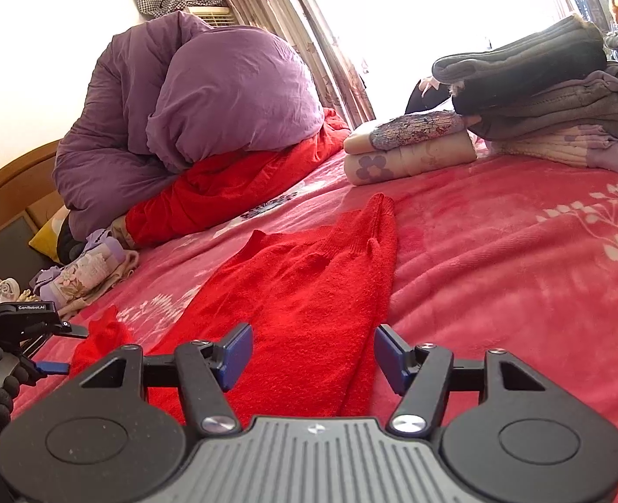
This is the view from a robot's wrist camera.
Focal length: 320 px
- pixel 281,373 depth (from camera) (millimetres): 191
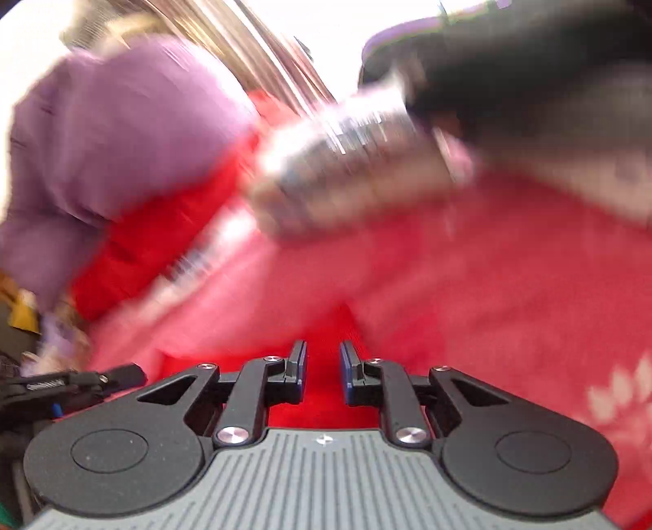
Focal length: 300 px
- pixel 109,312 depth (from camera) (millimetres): 541
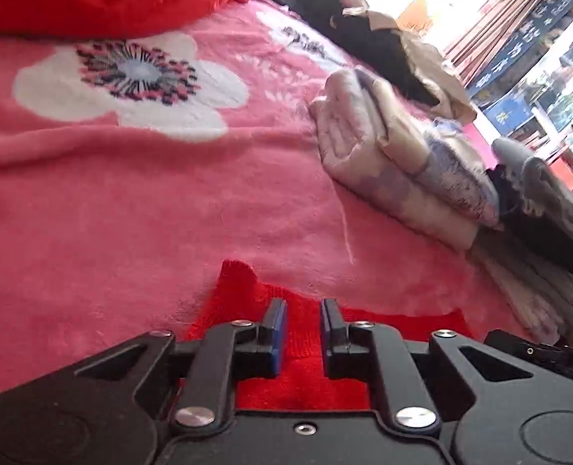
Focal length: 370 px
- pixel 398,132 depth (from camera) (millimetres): 310
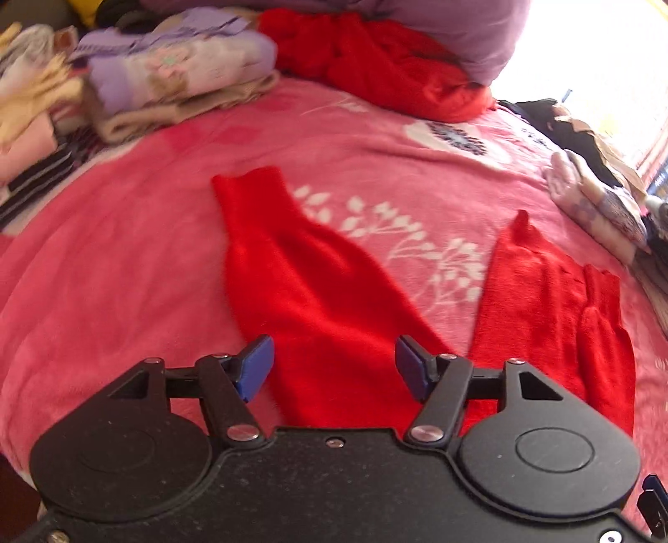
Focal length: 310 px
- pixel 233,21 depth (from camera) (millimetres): 306
